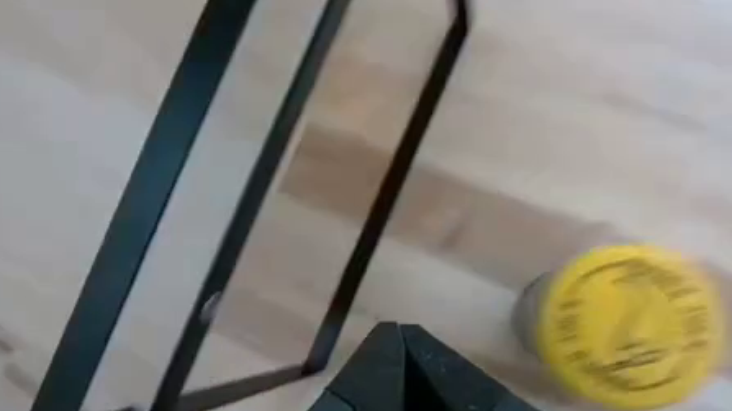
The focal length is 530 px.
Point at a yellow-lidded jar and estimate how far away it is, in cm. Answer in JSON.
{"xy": [623, 326], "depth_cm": 15.0}
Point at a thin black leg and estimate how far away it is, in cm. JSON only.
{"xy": [382, 203], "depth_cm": 28.4}
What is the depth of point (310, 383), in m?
0.28
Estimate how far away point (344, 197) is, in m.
0.29
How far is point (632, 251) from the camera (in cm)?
15.5
